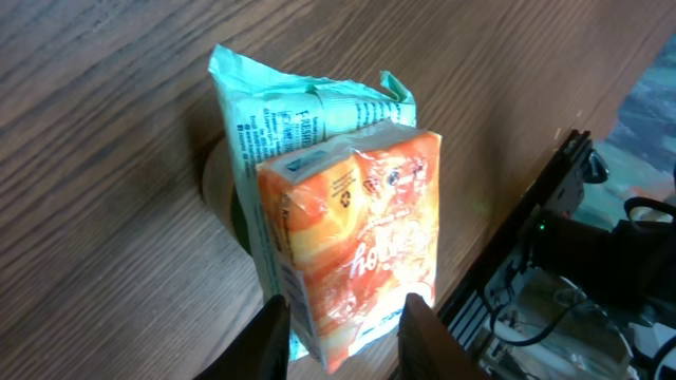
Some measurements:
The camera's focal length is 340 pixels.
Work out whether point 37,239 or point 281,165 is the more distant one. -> point 37,239
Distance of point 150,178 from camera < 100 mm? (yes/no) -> No.
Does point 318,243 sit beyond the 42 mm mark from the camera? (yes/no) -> Yes.
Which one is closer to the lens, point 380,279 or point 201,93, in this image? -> point 380,279
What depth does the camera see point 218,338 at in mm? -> 235
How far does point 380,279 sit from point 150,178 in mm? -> 143
